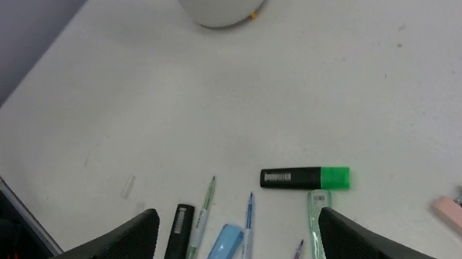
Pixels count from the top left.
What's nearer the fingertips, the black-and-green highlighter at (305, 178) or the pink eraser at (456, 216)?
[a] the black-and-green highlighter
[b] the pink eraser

a

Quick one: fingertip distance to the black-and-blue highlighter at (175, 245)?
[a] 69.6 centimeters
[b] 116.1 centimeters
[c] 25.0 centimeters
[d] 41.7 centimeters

c

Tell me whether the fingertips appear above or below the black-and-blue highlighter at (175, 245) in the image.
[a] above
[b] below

a

